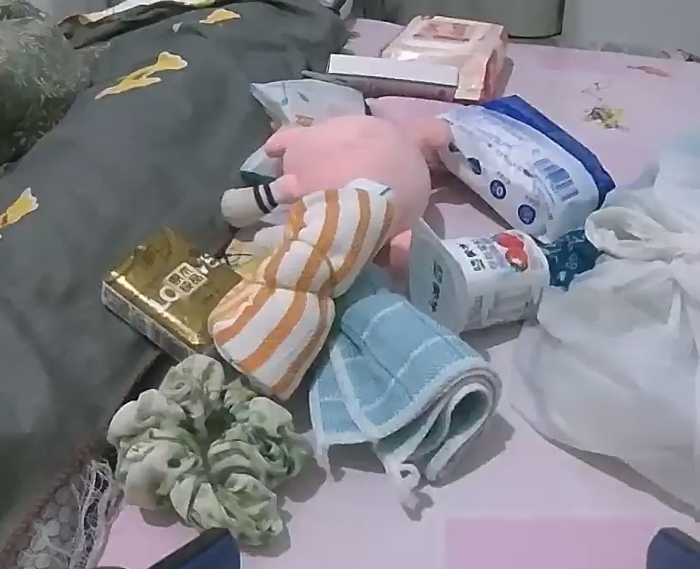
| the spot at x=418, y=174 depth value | 37.8 centimetres |
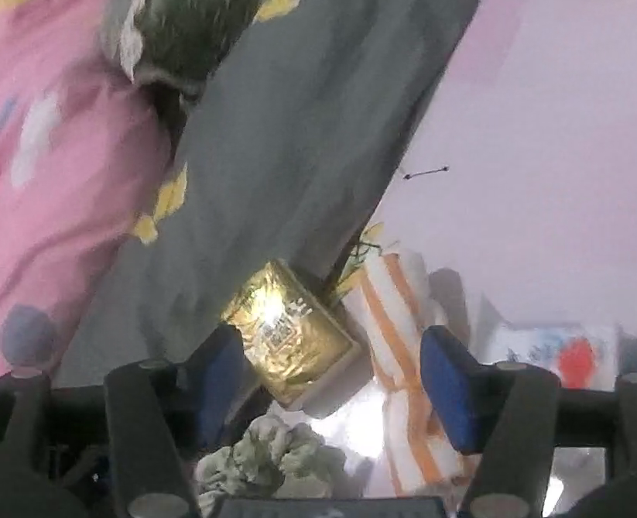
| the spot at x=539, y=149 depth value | 30.4 centimetres |
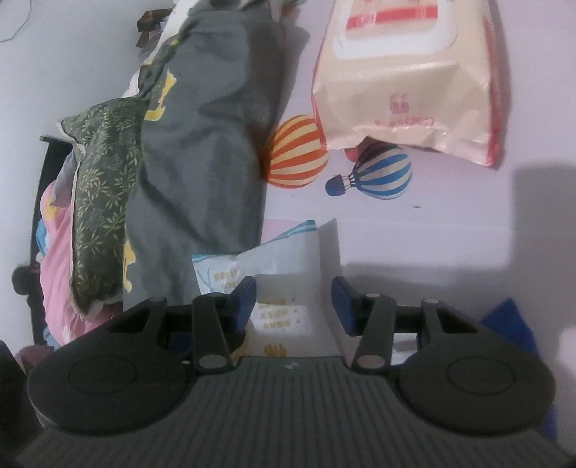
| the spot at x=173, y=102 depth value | 20.9 centimetres |
